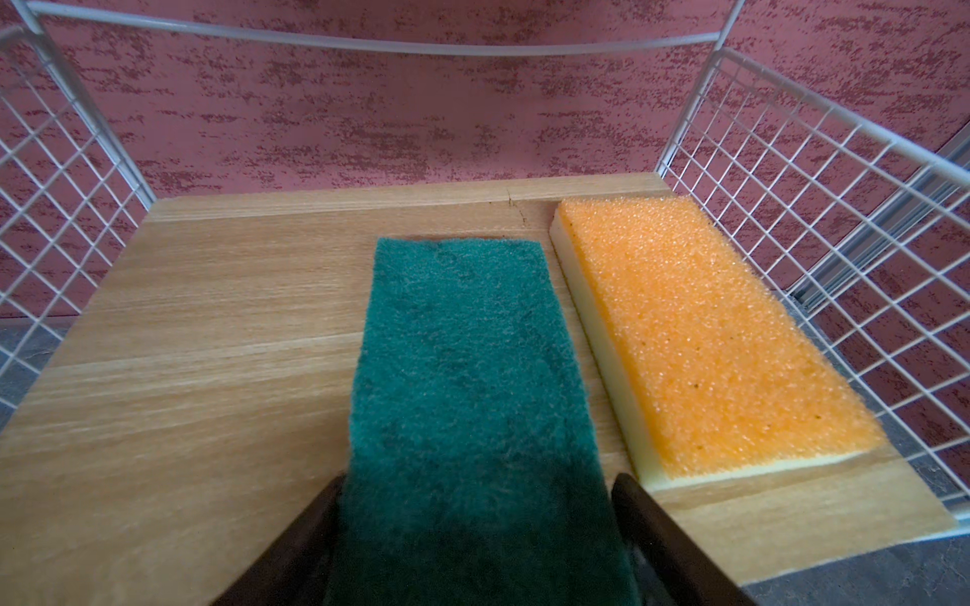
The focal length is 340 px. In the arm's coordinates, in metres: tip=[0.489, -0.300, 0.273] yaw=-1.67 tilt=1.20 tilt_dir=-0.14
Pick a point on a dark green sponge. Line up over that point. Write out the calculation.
Dark green sponge: at (476, 514)
Where the gripper would land: (478, 498)
Gap right in the image ≈ -0.001 m
Gap up in the image ≈ -0.005 m
Image right, in the arm's axes = (cos(yaw), sin(yaw)) = (cos(-1.67), sin(-1.67)) = (-0.099, -0.995)
Image up, in the arm's axes = (-sin(yaw), cos(yaw)) = (0.995, -0.099)
Move = gap right * image right + gap up * image up = -0.001 * (-0.099, -0.995) + (-0.005) * (0.995, -0.099) = (-0.005, 0.001) m
Target = tip + move = (0.489, -0.300) + (-0.005, 0.001) = (0.484, -0.299) m
Distance to move = sqrt((-0.005)^2 + 0.001^2) = 0.005 m
Lined up to begin with (within 0.02 m)? 0.005 < 0.02, so yes
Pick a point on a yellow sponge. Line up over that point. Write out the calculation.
Yellow sponge: at (729, 398)
Where the gripper would land: (478, 498)
Gap right in the image ≈ 0.076 m
Gap up in the image ≈ 0.023 m
Image right, in the arm's axes = (cos(yaw), sin(yaw)) = (cos(-1.67), sin(-1.67)) = (-0.099, -0.995)
Image up, in the arm's axes = (-sin(yaw), cos(yaw)) = (0.995, -0.099)
Move = gap right * image right + gap up * image up = 0.076 * (-0.099, -0.995) + 0.023 * (0.995, -0.099) = (0.015, -0.078) m
Target = tip + move = (0.489, -0.300) + (0.015, -0.078) = (0.504, -0.378) m
Distance to move = sqrt(0.015^2 + (-0.078)^2) = 0.079 m
Lined up to begin with (within 0.02 m)? 0.079 >= 0.02, so no
